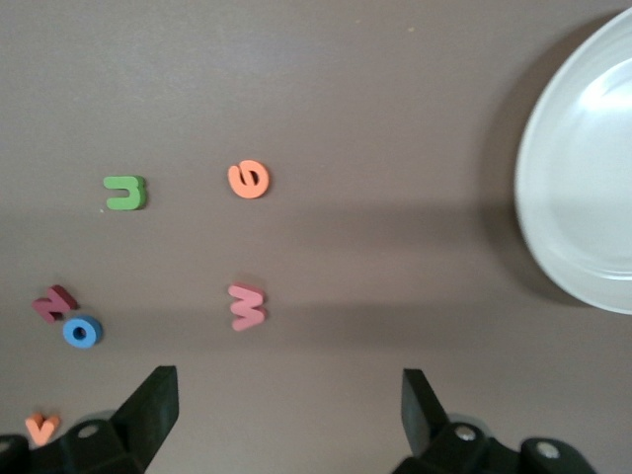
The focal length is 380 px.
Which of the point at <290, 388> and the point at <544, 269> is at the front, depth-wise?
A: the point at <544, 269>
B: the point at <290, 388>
A
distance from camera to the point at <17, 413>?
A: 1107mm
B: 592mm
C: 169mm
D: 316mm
D
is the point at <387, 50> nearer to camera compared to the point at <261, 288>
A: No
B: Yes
B
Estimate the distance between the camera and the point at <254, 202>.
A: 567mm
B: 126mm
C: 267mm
C
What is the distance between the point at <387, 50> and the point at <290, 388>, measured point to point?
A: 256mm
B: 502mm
A
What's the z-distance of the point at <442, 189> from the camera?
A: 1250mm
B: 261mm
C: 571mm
B
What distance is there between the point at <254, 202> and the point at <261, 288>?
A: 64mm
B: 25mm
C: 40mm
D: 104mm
A
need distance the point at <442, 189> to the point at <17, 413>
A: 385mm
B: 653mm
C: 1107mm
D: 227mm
A
